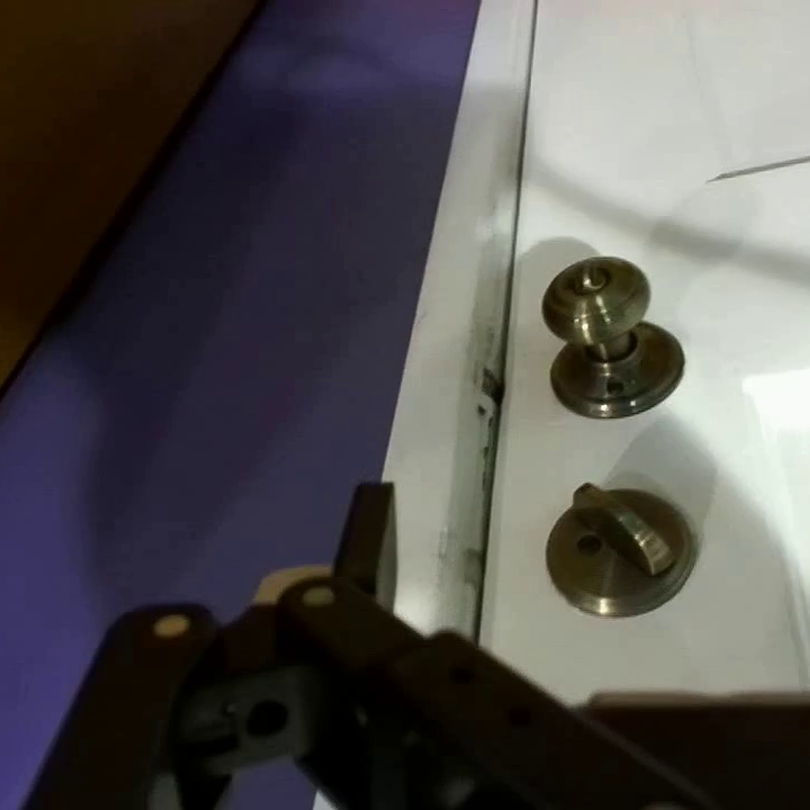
the round brass lock seen at (619, 541) est. width:
0.060 m
the knob seen at (619, 361) depth (from camera):
0.408 m
